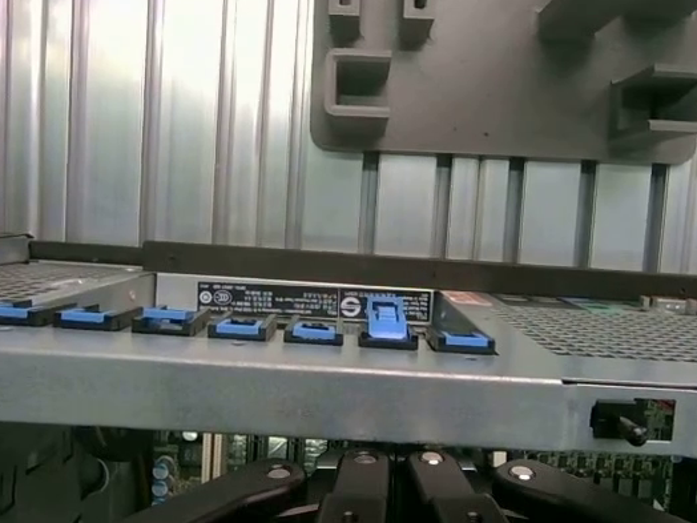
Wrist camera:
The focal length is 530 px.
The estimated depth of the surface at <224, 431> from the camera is 12 cm.
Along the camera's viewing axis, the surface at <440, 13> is 27 cm out.
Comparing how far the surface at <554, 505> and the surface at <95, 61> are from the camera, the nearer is the surface at <554, 505>.
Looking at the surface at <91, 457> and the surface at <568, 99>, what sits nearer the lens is the surface at <91, 457>.
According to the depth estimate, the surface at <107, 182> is 28 cm from the camera.
